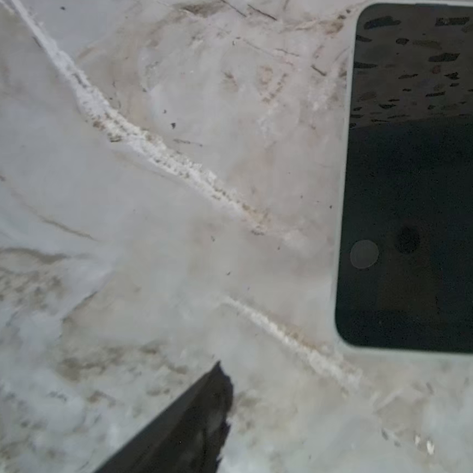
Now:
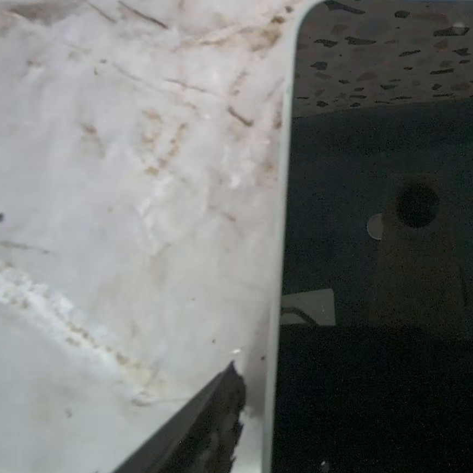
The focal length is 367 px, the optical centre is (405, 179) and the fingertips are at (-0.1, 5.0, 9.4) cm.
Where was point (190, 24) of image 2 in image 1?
[290, 18]
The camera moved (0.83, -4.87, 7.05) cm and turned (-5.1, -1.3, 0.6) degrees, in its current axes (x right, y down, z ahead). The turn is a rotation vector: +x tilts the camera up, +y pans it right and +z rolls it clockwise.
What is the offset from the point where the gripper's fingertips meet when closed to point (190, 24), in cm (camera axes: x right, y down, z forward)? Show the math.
Same point in image 1: (290, 18)
Lens distortion: small
Corrected for the turn = (290, 18) rotated by (5.1, 1.3, -0.6) degrees = (292, -20)
Parallax in x = 292 - 190 = 102 px
Pixels from centre = 292 - 405 = -113 px
Depth = (focal length × move right - pixels from centre × move ahead) / parallax = (367 × 0.83 - (-113) × 7.05) / 102 = (304.61 - (-796.65)) / 102 = 1101.26 / 102 = 10.8 cm
Right of the camera ≈ -6.3 cm
Down from the camera ≈ -4.3 cm
Offset = (right, down, depth) - fingertips = (-6.3, -4.3, 10.8) - (-0.1, 5.0, 9.4) = (-6.2, -9.3, 1.4) cm
Between the fingers? no
